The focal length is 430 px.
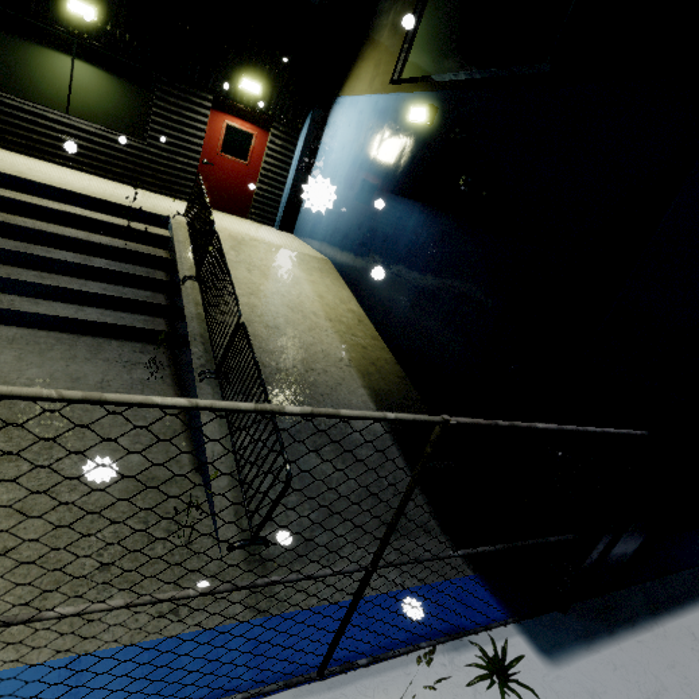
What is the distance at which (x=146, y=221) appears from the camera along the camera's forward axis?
7.85 metres

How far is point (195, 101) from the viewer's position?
966 cm

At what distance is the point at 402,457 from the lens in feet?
18.0

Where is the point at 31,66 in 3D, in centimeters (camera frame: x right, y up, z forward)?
(-628, 559, 826)

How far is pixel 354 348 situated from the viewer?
716 centimetres

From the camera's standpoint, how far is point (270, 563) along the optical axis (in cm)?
358

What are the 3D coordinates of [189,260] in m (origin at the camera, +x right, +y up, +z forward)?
(-2.66, 1.47, 7.02)

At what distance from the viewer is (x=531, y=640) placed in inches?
153

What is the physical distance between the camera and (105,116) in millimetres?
9131

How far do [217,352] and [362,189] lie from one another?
5.32 m

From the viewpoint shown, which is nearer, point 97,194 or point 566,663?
point 566,663

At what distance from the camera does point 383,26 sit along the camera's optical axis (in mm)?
9205

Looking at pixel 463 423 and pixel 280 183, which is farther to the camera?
pixel 280 183

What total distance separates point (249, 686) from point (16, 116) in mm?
10740

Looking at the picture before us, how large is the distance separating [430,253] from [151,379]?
4.62 meters

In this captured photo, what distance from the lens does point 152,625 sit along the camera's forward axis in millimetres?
2799

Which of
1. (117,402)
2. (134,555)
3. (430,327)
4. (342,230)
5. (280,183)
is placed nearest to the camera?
(117,402)

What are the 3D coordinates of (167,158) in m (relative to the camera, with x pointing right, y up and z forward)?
(-4.25, 4.46, 9.89)

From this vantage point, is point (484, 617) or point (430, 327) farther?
point (430, 327)

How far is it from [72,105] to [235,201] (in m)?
3.85

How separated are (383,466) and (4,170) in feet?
24.8

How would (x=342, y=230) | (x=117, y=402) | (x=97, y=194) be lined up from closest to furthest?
(x=117, y=402) < (x=97, y=194) < (x=342, y=230)

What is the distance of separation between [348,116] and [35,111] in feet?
21.4
